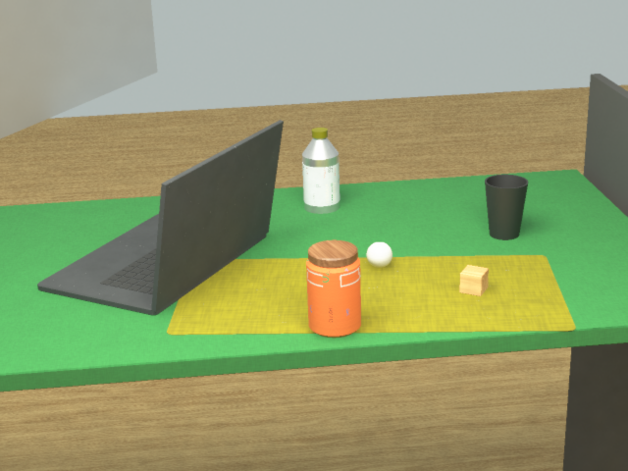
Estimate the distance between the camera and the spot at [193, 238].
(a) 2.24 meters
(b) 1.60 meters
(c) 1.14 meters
(b) 1.60 meters
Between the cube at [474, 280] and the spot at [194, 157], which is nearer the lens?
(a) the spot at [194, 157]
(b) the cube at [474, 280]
(b) the cube at [474, 280]
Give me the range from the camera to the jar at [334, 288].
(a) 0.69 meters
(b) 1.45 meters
(b) 1.45 meters
